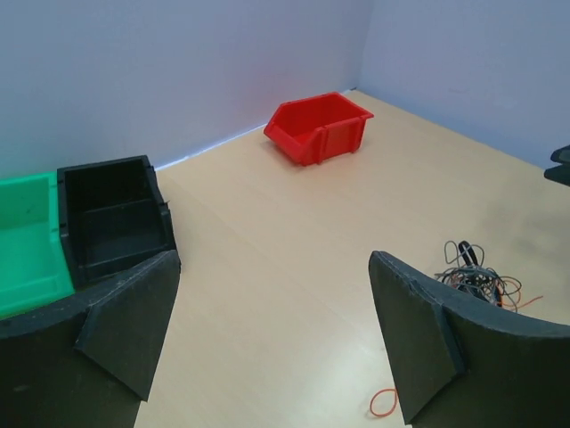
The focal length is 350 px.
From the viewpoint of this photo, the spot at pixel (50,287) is 38 cm away.
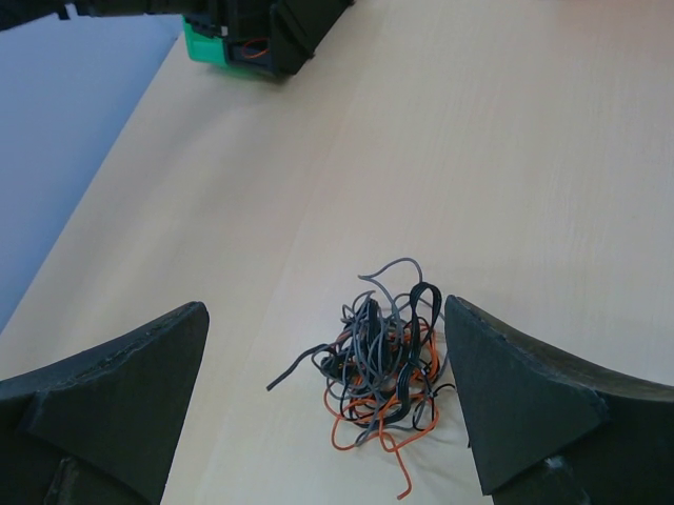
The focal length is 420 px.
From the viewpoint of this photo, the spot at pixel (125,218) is 58 cm away.
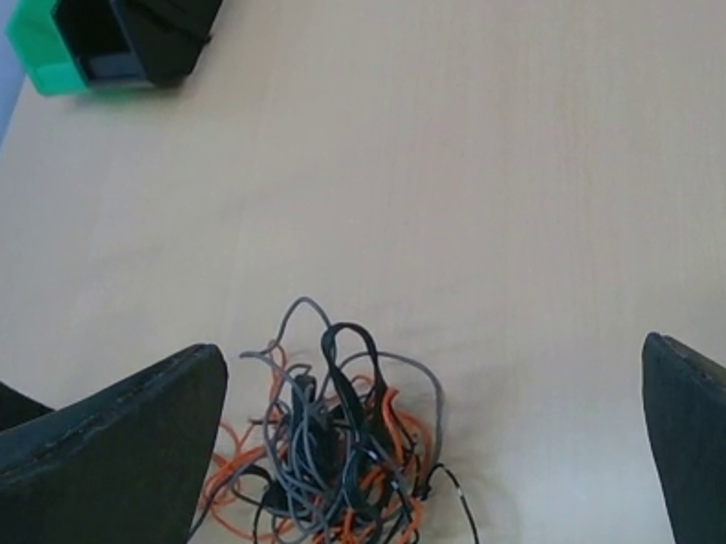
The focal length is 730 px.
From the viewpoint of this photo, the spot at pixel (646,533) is 23 cm away.
